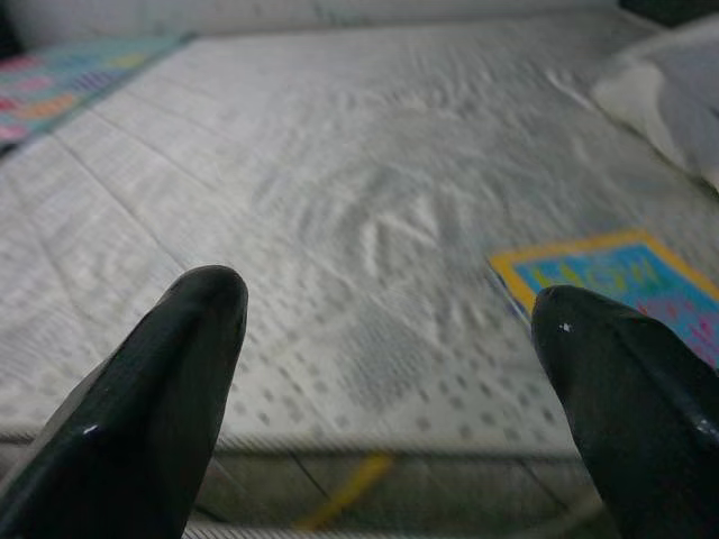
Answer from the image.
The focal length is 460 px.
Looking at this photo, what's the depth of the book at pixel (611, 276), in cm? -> ~39.7 cm.
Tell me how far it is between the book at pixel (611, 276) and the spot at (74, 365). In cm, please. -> ~45.3 cm.
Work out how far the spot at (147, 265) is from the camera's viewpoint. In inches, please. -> ~18.4 in.
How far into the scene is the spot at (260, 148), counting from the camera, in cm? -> ~68.9 cm.
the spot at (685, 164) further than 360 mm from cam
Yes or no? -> Yes.
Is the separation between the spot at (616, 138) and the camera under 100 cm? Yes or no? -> Yes.
